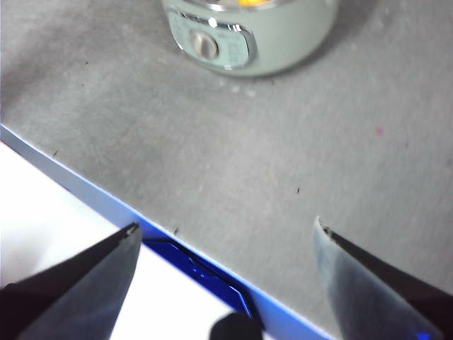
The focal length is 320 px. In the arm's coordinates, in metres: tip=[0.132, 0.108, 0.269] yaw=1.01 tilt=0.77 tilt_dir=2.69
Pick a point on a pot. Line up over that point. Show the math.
Pot: pixel (283, 36)
Where the gripper would land: (252, 276)
Error right in the image ≈ 0.044 m
Error up in the image ≈ 0.263 m
Image right, in the arm's axes = (cos(yaw), sin(yaw)) = (cos(1.01), sin(1.01)) = (0.532, 0.847)
Image up, in the arm's axes = (-sin(yaw), cos(yaw)) = (-0.847, 0.532)
Move = error right × image right + error up × image up = 0.044 × (0.532, 0.847) + 0.263 × (-0.847, 0.532) = (-0.199, 0.177) m
New position = tip + move = (0.132, 0.108) + (-0.199, 0.177) = (-0.067, 0.285) m
Distance to move = √((-0.199)² + 0.177²) = 0.266 m
Lined up already (within 0.02 m)? 0.266 ≥ 0.02, so no
